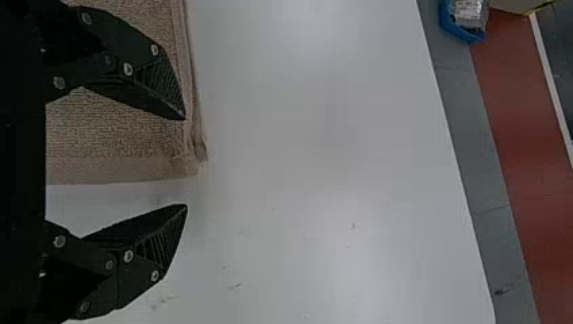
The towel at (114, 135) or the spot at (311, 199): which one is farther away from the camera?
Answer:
the spot at (311, 199)
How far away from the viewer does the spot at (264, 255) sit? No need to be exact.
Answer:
approx. 9 in
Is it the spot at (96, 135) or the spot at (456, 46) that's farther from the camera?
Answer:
the spot at (456, 46)
